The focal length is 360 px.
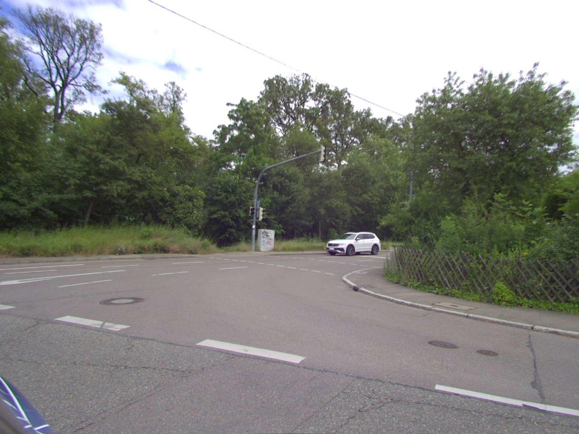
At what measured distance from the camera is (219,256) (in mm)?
21636

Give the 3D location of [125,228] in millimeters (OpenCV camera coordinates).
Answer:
(-10052, 670, 22467)

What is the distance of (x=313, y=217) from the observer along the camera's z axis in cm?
3742

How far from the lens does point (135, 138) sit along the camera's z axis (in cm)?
2367

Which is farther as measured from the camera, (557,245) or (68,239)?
(68,239)

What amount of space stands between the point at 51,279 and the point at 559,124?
1620 centimetres

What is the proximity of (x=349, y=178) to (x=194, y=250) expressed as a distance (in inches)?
996

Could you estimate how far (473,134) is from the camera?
40.3ft

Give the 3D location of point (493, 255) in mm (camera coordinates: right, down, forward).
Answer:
(4870, 881, 8521)

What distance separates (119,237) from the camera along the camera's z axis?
67.3ft

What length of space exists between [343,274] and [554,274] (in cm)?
770

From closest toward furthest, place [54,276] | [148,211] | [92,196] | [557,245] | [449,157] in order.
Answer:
1. [557,245]
2. [54,276]
3. [449,157]
4. [92,196]
5. [148,211]

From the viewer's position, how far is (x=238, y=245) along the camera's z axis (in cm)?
2686

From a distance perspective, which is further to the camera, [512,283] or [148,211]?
[148,211]

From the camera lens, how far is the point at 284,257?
23100 mm

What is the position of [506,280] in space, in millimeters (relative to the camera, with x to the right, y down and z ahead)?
(5020, 1421, 8226)

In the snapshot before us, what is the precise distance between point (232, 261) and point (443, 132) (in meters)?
11.4

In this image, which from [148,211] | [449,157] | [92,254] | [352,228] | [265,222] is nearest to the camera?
[449,157]

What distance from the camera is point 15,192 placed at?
19.1m

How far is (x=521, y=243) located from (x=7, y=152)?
23368 mm

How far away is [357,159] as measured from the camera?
39.4 metres

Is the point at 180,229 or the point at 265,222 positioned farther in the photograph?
the point at 265,222

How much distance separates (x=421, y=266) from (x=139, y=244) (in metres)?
15.1
